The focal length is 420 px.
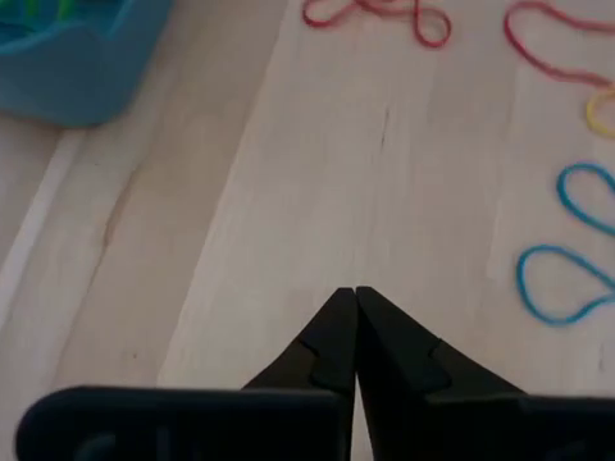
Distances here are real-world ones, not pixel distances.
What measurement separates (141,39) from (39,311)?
0.145 m

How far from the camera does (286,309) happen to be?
0.659 ft

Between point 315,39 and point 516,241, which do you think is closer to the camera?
point 516,241

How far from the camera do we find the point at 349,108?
0.233 metres

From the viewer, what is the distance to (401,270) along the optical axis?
20.8 cm

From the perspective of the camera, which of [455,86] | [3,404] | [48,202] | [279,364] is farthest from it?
[455,86]

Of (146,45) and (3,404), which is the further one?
(146,45)

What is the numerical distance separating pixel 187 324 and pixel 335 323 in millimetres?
135

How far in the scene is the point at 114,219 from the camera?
0.695ft

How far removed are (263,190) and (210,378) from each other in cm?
9.6

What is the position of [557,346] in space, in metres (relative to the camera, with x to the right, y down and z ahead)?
(0.120, 0.056, 0.198)

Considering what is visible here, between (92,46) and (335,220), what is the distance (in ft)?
0.435

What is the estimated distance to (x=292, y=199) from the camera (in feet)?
0.712

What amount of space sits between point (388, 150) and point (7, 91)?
0.599 feet

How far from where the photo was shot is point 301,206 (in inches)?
8.49

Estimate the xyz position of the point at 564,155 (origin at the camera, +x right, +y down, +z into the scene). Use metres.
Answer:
(0.141, -0.041, 0.227)

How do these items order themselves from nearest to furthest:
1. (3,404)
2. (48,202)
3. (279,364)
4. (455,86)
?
(279,364) < (3,404) < (48,202) < (455,86)

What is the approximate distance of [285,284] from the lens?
0.670ft

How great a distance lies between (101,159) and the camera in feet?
0.726

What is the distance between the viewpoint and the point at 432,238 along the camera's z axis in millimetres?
213

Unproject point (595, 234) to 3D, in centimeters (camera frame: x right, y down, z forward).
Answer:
(14.9, 0.2, 21.5)

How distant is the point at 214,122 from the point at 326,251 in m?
0.095

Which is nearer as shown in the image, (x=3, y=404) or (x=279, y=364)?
(x=279, y=364)
